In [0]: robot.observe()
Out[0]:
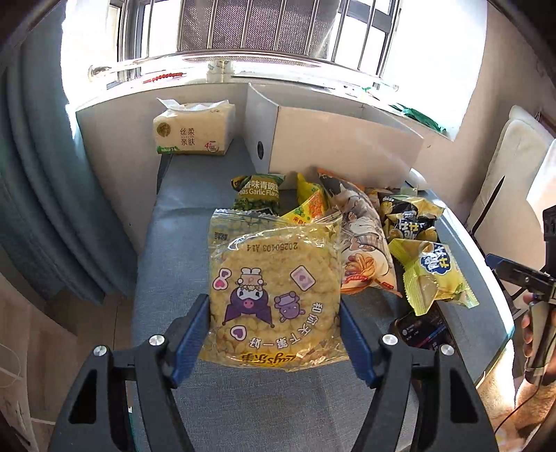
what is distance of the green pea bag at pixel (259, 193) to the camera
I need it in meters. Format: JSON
{"result_m": 0.235}
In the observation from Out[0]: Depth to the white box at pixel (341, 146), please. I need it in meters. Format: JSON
{"result_m": 0.264}
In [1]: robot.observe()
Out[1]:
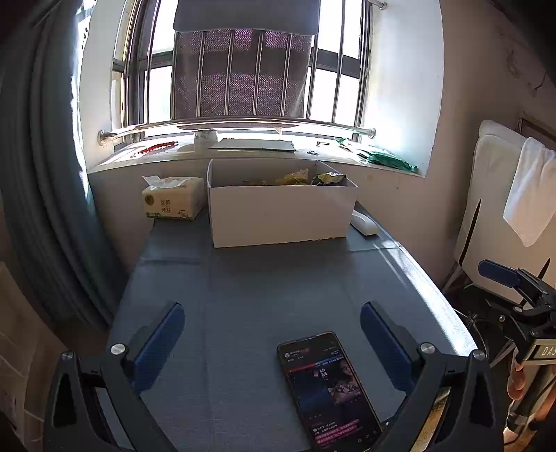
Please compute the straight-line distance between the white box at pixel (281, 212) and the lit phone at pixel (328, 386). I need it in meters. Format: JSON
{"result_m": 0.291}
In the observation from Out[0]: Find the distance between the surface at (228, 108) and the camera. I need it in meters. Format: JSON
{"result_m": 0.313}
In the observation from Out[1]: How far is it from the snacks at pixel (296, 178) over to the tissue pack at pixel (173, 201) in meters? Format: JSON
{"result_m": 0.298}
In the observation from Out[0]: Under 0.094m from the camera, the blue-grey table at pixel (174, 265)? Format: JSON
{"result": false}
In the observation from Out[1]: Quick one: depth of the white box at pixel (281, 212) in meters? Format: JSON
{"result_m": 0.384}
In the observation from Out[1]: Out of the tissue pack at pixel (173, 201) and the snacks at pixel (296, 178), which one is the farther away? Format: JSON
{"result": "snacks"}
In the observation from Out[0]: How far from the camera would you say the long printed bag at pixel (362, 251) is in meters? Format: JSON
{"result_m": 0.180}
